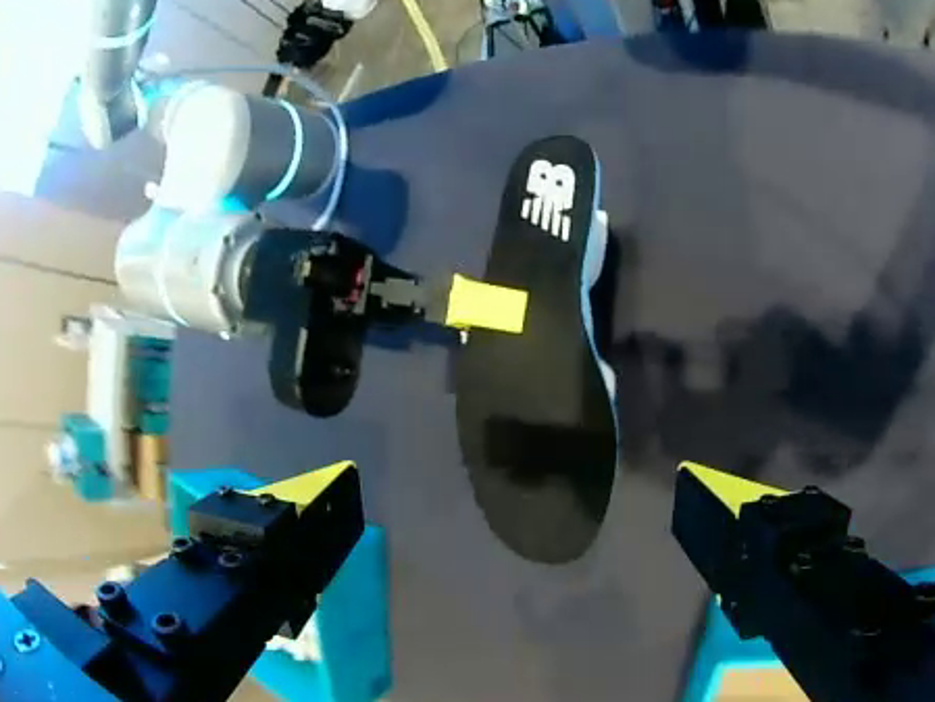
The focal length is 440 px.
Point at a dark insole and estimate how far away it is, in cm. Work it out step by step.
Pixel: (534, 403)
Opposite edges: (461, 356), (592, 347)
Size in the image = √((592 - 461)² + (356 - 347)²) = 131 px
True size ≈ 7.2 cm
Distance from the camera = focal length · true size / size in the image = 440 · 7.2 / 131 = 24.2 cm
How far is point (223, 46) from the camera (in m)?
1.618
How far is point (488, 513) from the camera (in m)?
0.232
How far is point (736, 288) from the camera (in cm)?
40.2
